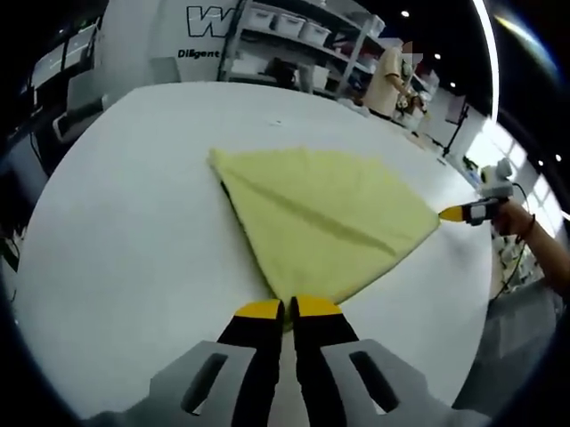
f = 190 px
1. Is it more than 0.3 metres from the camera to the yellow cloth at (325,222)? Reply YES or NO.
NO
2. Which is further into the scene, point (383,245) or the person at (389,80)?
person at (389,80)
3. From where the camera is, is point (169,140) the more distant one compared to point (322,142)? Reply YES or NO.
NO
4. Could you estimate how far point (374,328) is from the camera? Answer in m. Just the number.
0.129
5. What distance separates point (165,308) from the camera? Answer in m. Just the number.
0.099
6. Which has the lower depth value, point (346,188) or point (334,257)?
point (334,257)
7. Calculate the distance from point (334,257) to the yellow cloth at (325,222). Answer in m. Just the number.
0.041
